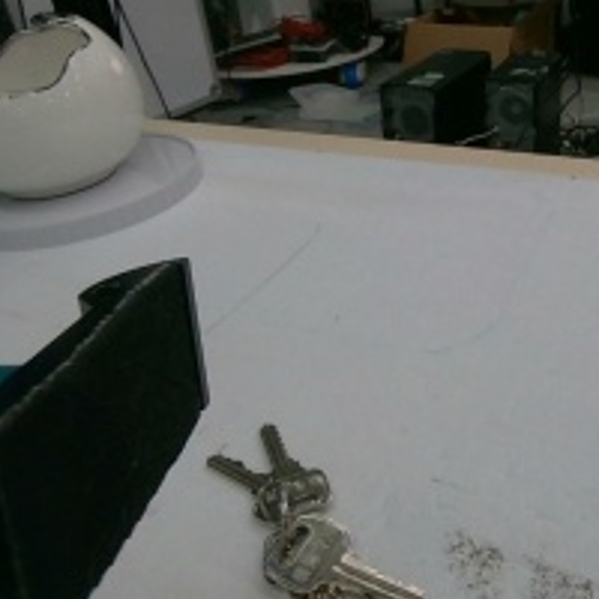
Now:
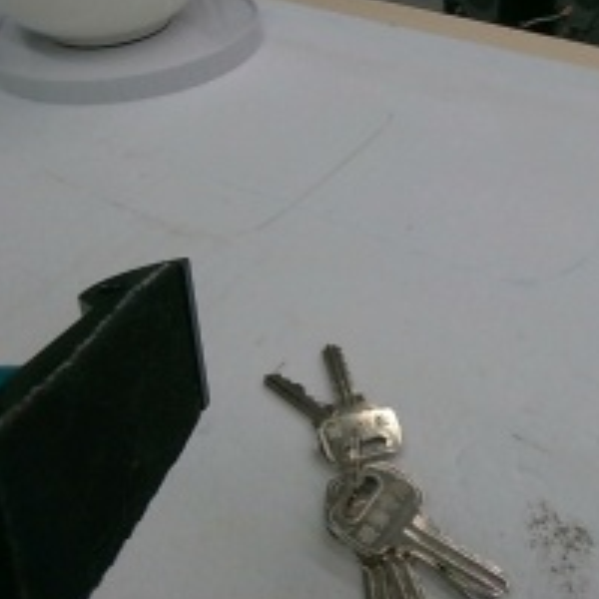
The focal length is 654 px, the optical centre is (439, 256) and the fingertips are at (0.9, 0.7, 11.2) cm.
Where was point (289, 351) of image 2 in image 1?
[229, 435]
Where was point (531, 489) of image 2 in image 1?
[448, 521]
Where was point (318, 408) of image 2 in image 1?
[256, 478]
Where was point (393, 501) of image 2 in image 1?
[323, 544]
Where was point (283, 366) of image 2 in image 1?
[224, 448]
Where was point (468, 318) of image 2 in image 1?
[390, 387]
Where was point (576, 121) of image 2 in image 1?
[484, 212]
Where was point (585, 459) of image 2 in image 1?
[495, 490]
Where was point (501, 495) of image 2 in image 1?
[422, 530]
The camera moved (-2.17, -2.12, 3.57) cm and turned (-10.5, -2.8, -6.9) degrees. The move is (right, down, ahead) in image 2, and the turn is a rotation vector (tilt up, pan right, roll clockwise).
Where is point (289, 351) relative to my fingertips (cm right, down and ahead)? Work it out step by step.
In image 1: (229, 435)
Lens distortion: small
With the camera's turn undone = (229, 435) rotated by (10.5, 2.8, 6.9) degrees = (257, 286)
Shift in y = 286 - 351 = -65 px
Pixels from centre = 286 - 256 = 30 px
Depth = (focal length × move down - pixels from centre × move ahead) / shift = (654 × (-2.12) - 30 × 3.57) / (-65) = (-1386.48 - 107.1) / (-65) = -1493.58 / (-65) = 23.0 cm
Right of the camera = (x - centre x) × depth / focal length = (289 - 439) × 23.0 / 654 = -5.3 cm
Down from the camera = (y - centre y) × depth / focal length = (351 - 256) × 23.0 / 654 = 3.3 cm
Offset = (right, down, depth) - fingertips = (-5.3, 3.3, 23.0) - (0.9, 0.7, 11.2) = (-6.2, 2.6, 11.8) cm
Is that point where the fingertips would close? no
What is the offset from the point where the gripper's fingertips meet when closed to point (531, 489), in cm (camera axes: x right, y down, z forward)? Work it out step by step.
In image 1: (448, 521)
Lens distortion: small
With the camera's turn undone = (448, 521) rotated by (10.5, 2.8, 6.9) degrees = (455, 391)
Shift in y = 391 - 489 = -98 px
Pixels from centre = 391 - 256 = 135 px
Depth = (focal length × move down - pixels from centre × move ahead) / shift = (654 × (-2.12) - 135 × 3.57) / (-98) = (-1386.48 - 481.95) / (-98) = -1868.43 / (-98) = 19.1 cm
Right of the camera = (x - centre x) × depth / focal length = (531 - 439) × 19.1 / 654 = 2.7 cm
Down from the camera = (y - centre y) × depth / focal length = (489 - 256) × 19.1 / 654 = 6.8 cm
Offset = (right, down, depth) - fingertips = (2.7, 6.8, 19.1) - (0.9, 0.7, 11.2) = (1.8, 6.1, 7.9) cm
Is that point where the fingertips would close? no
